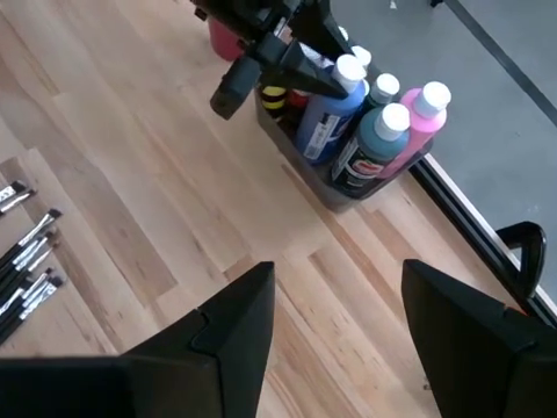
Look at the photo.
Question: Where is the pink bottle at (426, 100) left-right relative to the gripper fingers, and how far?
(a) left: 3.8 in
(b) right: 3.8 in
Answer: (b) right: 3.8 in

Question: To center the gripper's aim on the pink bottle at (426, 100), which vertical direction in the camera picture?
(a) down
(b) up
Answer: (b) up

Question: gripper pushed 18 in where it points... still short of the pink bottle at (426, 100)?
(a) No
(b) Yes
Answer: (a) No

